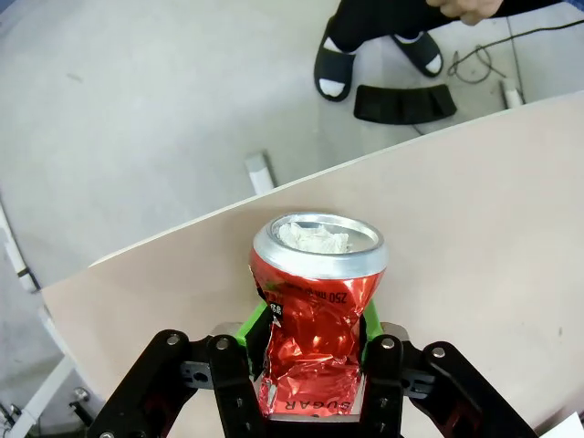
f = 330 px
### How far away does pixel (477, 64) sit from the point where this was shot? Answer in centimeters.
89.7

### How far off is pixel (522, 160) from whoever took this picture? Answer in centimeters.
14.9

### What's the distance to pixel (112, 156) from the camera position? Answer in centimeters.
96.1

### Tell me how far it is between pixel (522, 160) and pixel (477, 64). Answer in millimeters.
1028

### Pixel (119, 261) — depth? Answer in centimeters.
15.0

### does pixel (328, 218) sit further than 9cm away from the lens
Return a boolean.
True

